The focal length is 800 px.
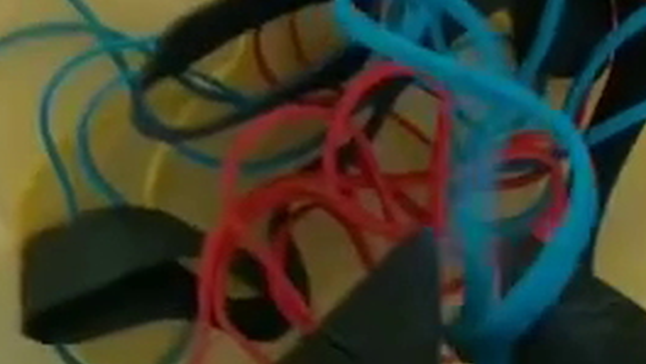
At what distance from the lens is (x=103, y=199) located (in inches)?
7.26

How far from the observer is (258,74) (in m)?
0.179

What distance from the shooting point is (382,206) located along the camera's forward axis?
0.178 metres

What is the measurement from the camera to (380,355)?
0.070 meters

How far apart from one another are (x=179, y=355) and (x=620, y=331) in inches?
5.45

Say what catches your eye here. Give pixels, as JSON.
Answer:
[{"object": "blue rubber band", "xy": [497, 208]}]

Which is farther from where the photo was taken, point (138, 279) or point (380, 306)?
point (138, 279)

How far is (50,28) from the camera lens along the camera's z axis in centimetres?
17.6

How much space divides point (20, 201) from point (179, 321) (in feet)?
0.148

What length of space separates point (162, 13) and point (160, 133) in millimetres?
30

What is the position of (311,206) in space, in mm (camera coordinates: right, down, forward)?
(-2, 5, 180)

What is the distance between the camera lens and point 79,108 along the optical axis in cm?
18.0

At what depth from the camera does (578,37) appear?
0.164 meters

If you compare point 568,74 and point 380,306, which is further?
point 568,74

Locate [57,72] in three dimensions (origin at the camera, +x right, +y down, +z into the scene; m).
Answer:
(-0.056, -0.024, 0.174)

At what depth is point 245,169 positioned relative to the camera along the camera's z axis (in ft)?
0.589

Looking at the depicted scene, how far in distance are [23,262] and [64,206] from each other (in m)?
0.015
